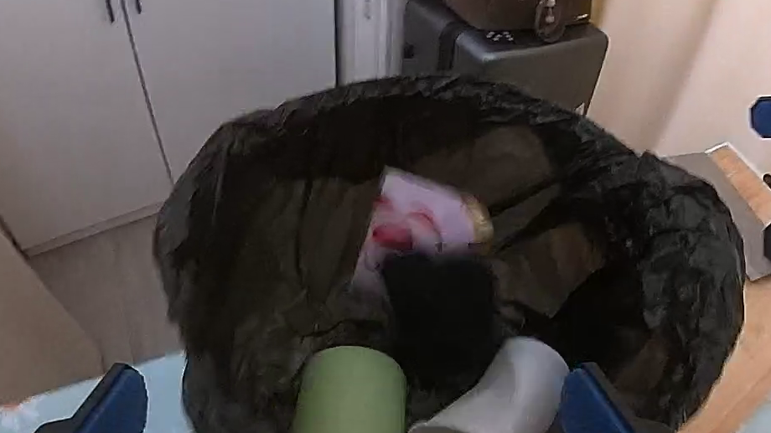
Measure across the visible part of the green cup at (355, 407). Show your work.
Actual span ~ 6.8 cm
Endpoints: (297, 397), (406, 417)
Span in pixels = sqrt((406 - 297)**2 + (417 - 397)**2) = 111 px
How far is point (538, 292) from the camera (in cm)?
33.5
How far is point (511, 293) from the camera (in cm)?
35.1
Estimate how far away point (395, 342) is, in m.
0.34
